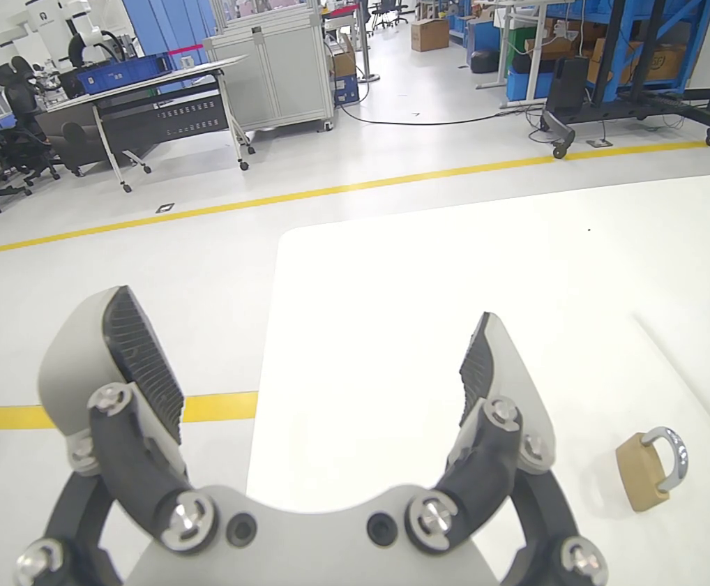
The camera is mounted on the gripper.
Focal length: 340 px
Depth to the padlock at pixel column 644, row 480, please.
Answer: 22.0cm
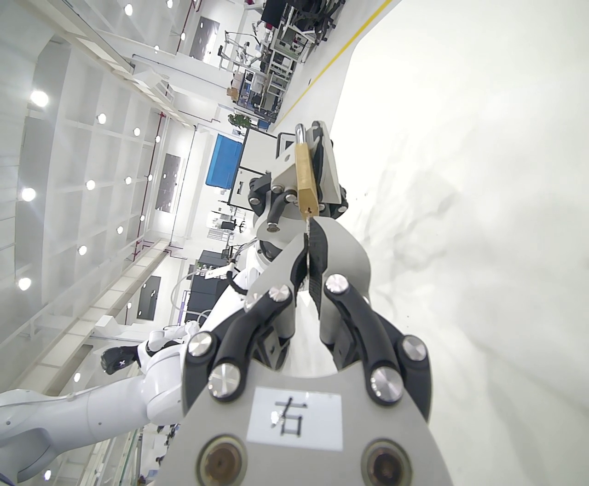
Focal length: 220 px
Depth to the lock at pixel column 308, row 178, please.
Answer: 12.2cm
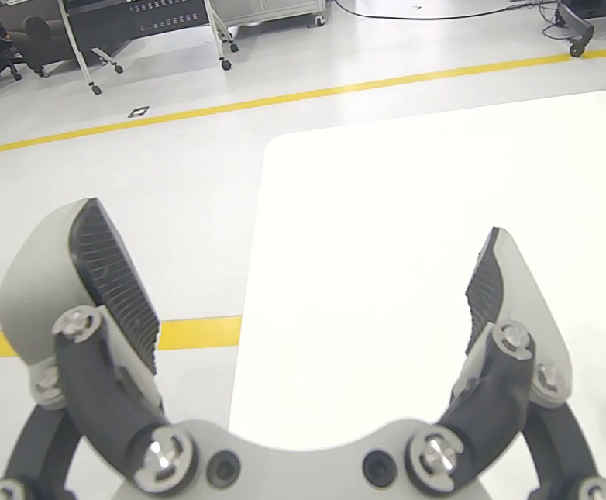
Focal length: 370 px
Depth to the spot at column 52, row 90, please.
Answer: 253.6cm
